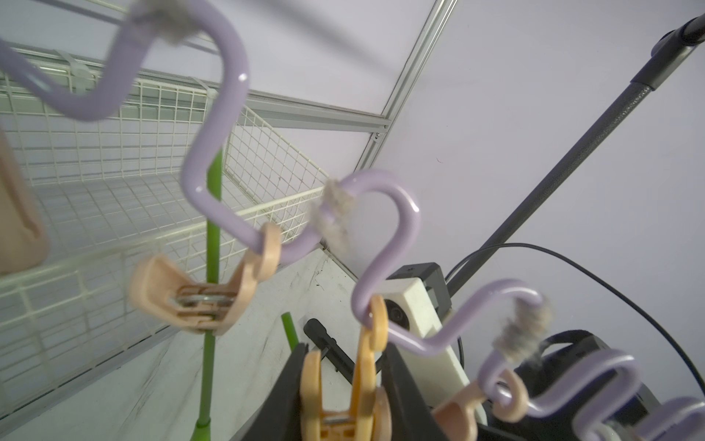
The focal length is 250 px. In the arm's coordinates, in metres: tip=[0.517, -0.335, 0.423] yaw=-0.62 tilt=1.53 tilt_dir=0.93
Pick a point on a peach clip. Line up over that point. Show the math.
Peach clip: pixel (364, 366)
Where the gripper would land: (347, 357)
Offset right in the image: about -0.003 m
Offset up in the image: about -0.015 m
Image right, in the arm's axes = (cos(yaw), sin(yaw)) = (cos(-0.62), sin(-0.62)) = (0.814, -0.581)
Image up, in the arm's axes = (-sin(yaw), cos(yaw)) = (0.581, 0.814)
Move = offset right * image right + offset up * image up = -0.003 * (0.814, -0.581) + (-0.015) * (0.581, 0.814) = (-0.011, -0.010) m
New position = tip + move = (0.517, -0.335) + (-0.011, -0.010) = (0.506, -0.345) m
Length of the move = sqrt((-0.011)^2 + (-0.010)^2) = 0.015 m
Lined up before the move (within 0.02 m)? 0.015 < 0.02, so yes
